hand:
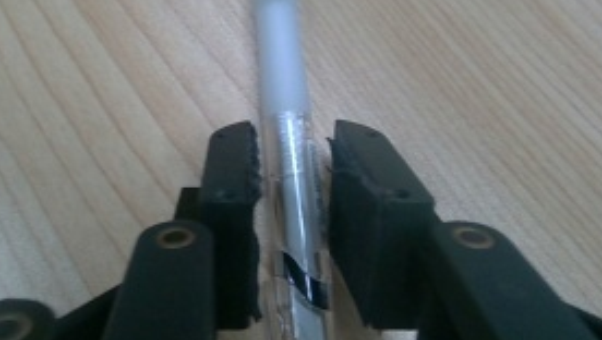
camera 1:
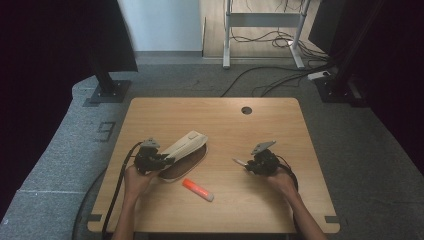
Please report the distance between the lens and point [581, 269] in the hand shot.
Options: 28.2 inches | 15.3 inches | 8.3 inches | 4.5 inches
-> 4.5 inches
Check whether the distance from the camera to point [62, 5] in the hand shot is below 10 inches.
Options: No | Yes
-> Yes
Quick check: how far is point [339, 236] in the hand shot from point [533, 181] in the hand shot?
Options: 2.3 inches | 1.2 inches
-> 2.3 inches
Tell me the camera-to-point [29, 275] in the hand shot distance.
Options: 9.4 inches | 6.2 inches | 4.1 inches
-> 4.1 inches
